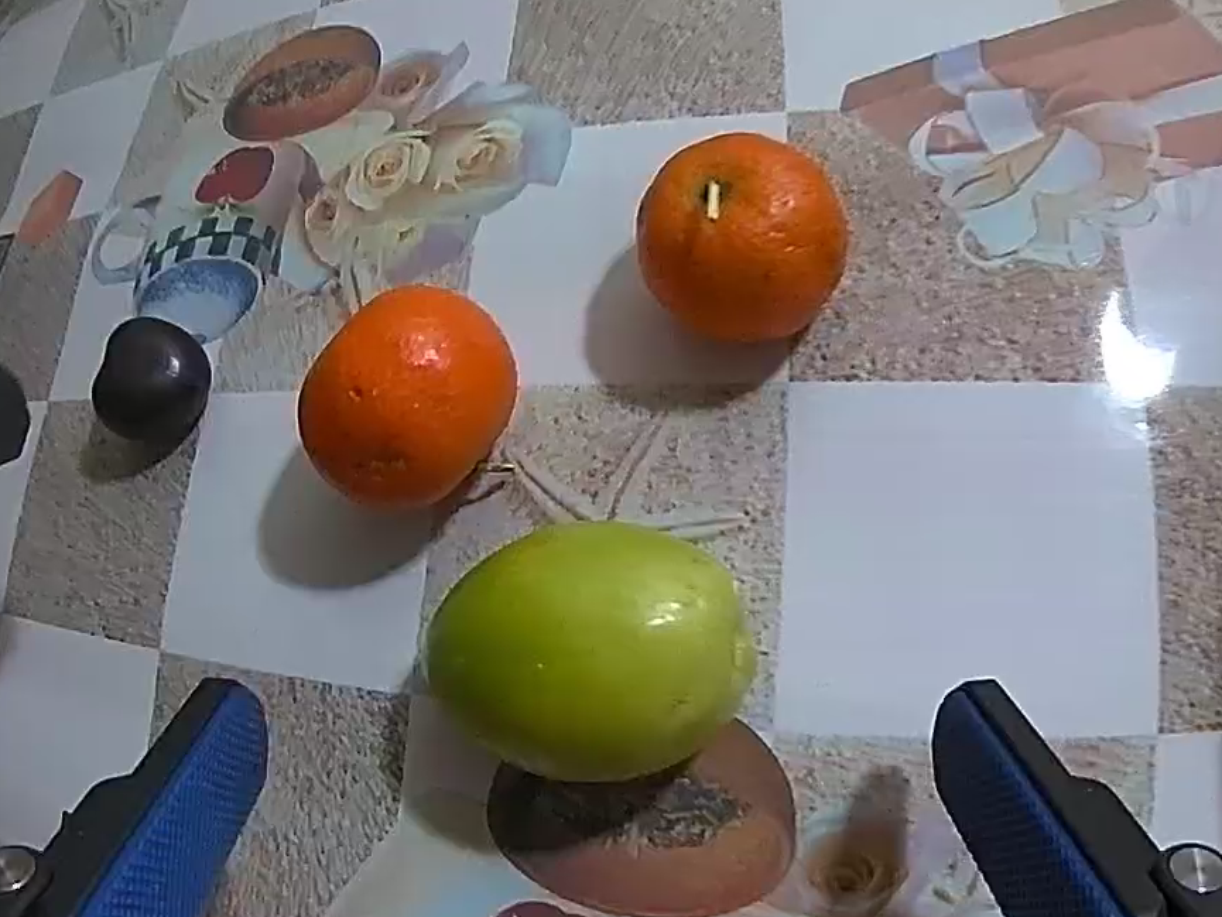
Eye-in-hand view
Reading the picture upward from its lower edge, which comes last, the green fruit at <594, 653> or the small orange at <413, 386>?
the small orange
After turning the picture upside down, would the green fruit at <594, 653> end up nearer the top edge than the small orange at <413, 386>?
yes
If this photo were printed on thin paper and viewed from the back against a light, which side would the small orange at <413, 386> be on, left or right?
right
